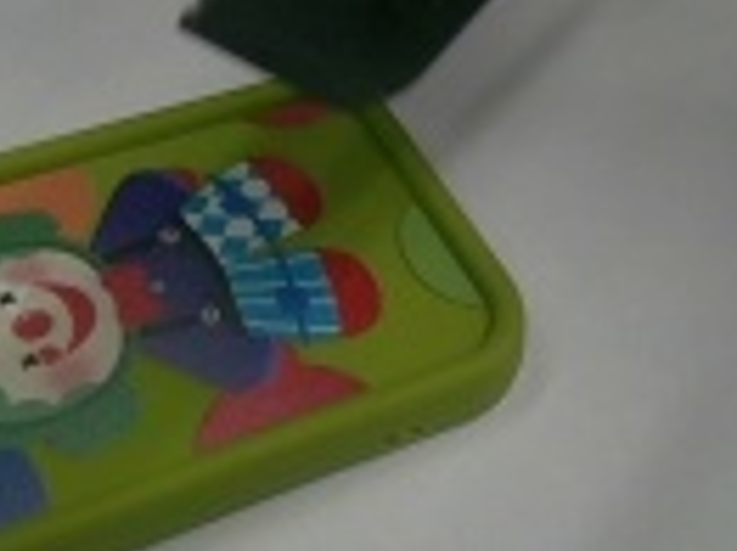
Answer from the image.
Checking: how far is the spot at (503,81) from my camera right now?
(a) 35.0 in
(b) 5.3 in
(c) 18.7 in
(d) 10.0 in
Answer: d
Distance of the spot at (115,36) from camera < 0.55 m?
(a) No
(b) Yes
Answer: b
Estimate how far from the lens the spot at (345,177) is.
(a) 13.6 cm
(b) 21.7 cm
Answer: b
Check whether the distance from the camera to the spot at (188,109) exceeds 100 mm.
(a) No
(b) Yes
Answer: b
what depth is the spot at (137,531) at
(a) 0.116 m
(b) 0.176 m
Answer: b
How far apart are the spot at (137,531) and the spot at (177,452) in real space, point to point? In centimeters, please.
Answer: 1.2 cm
